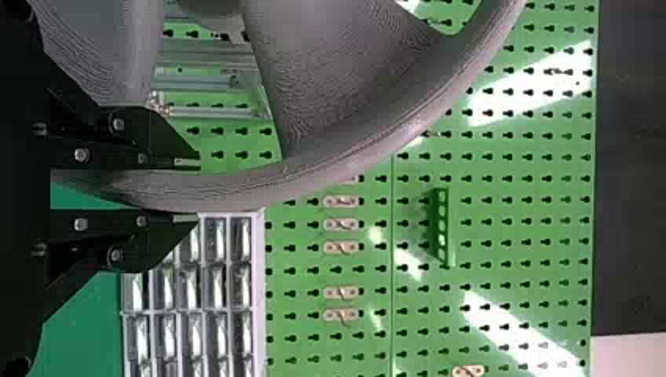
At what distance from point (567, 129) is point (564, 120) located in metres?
0.023

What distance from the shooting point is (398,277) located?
0.755m

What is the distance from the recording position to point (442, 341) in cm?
76.9

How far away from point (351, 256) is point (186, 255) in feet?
1.111

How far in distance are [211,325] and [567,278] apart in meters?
0.795

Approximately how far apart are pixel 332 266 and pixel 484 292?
1.183ft

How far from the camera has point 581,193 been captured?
794 millimetres

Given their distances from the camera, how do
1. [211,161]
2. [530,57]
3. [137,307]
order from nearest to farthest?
[137,307], [211,161], [530,57]

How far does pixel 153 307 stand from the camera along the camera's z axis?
553 millimetres

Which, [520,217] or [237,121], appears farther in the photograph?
[520,217]

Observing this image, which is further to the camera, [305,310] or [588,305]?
[588,305]

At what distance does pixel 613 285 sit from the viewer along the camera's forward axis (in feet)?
3.115

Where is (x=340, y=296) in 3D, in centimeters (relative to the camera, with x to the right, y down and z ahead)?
(1.2, 22.9, 74.2)

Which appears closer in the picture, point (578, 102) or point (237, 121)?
point (237, 121)

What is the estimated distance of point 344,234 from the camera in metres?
0.736

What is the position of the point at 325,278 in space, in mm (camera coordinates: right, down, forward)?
(-19, 189, 737)

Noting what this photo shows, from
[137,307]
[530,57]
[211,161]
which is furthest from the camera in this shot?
[530,57]

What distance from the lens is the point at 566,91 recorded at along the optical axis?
0.778m

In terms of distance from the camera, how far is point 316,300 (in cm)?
73.8

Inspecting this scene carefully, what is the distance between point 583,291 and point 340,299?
585 mm

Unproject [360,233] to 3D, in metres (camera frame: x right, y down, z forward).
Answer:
(0.056, 0.091, 0.740)

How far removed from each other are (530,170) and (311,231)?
520 millimetres

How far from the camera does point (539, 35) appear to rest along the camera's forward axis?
2.503 feet
